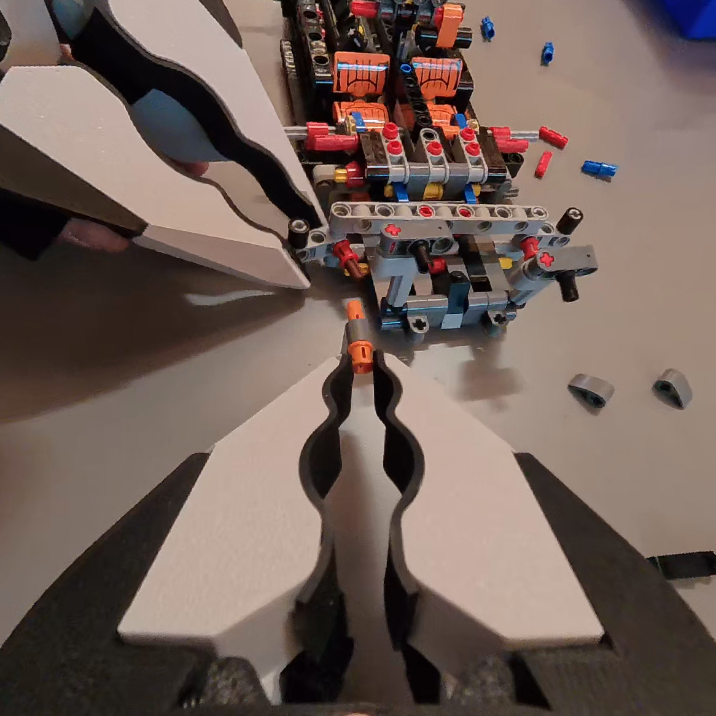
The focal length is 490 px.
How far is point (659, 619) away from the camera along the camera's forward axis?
0.203 ft

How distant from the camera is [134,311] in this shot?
7.31 inches

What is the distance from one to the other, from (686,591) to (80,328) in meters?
0.229

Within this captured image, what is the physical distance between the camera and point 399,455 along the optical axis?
0.102 meters

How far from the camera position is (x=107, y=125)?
13.7cm

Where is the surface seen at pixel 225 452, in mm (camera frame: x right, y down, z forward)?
(-25, 19, 93)

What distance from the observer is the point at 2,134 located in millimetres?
122

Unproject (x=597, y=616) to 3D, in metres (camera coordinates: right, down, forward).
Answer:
(0.032, 0.035, 0.062)

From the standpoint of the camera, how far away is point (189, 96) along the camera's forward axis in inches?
6.39

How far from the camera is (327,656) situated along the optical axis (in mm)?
135

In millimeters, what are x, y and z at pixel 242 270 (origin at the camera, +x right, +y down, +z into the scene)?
(-38, -27, 171)

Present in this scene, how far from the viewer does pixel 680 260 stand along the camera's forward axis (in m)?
0.235

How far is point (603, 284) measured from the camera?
221 millimetres

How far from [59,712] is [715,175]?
33.7cm
